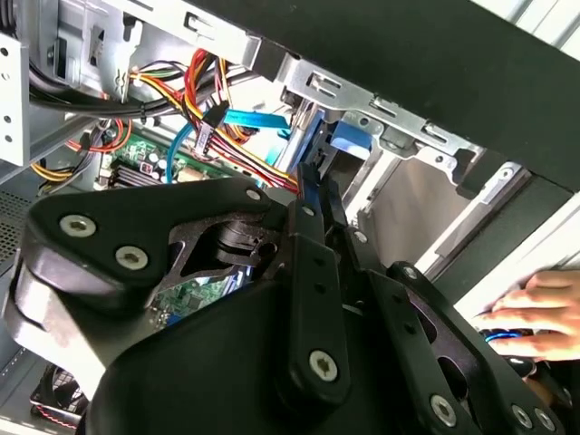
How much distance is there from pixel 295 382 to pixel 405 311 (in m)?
0.042

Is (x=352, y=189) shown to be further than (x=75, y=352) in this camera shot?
Yes

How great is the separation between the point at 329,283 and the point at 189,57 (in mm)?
262

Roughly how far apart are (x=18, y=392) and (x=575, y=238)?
0.563 metres

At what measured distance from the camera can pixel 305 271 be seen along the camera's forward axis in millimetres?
88

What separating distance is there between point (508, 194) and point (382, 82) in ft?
0.231

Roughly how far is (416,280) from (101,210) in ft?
0.310

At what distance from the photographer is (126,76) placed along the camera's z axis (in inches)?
9.66

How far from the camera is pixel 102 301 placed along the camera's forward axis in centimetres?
6.9

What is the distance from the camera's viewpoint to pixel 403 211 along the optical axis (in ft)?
0.884

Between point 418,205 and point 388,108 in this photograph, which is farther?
point 418,205

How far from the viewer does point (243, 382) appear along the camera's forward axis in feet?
0.209

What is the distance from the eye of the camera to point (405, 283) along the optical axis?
0.375ft

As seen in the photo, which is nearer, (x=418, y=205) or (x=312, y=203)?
(x=312, y=203)

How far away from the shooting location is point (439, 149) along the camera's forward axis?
0.454 feet

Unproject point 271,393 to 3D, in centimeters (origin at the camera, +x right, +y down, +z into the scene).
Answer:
(-0.3, 3.2, 6.4)

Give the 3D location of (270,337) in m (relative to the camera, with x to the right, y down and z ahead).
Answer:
(-0.004, 0.026, 0.075)

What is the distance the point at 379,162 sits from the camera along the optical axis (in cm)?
16.0

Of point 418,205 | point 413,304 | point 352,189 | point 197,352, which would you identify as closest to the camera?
point 197,352

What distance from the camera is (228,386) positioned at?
0.062 m

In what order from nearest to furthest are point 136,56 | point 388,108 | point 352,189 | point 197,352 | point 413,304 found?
1. point 197,352
2. point 413,304
3. point 388,108
4. point 352,189
5. point 136,56

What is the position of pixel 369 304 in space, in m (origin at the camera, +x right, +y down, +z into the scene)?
(0.022, 0.024, 0.096)

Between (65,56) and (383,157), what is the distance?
28.1 centimetres
